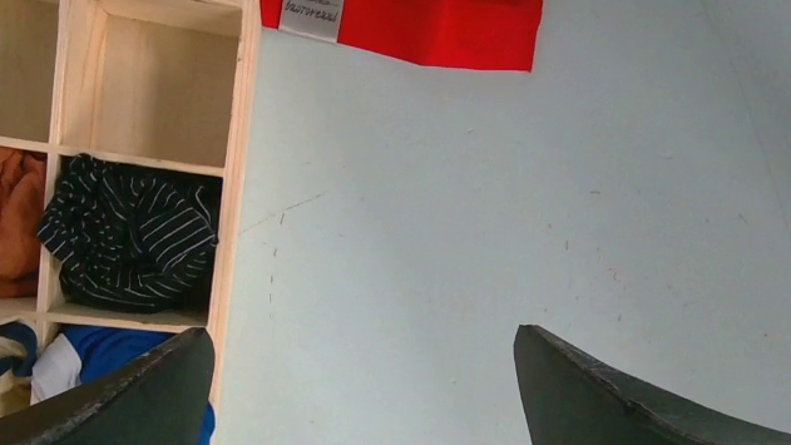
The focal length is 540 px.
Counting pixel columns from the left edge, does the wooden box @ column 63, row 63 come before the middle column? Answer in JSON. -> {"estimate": "yes"}
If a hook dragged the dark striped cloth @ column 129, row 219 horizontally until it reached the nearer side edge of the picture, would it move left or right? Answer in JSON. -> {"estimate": "left"}
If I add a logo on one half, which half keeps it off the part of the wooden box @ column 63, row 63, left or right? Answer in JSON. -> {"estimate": "right"}
